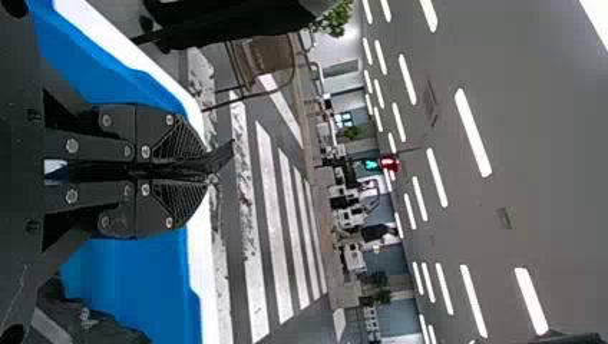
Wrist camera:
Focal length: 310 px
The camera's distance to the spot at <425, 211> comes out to 8.07 meters.
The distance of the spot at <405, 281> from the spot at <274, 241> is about 9.32 meters.
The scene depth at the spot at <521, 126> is 3.01 meters.
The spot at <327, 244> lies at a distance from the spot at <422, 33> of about 4.40 meters.
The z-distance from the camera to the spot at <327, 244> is 6.61 meters.
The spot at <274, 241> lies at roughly 3.38 meters from the camera.
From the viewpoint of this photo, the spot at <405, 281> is 11.17 meters away.
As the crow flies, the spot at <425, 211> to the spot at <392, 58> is 4.06 meters.
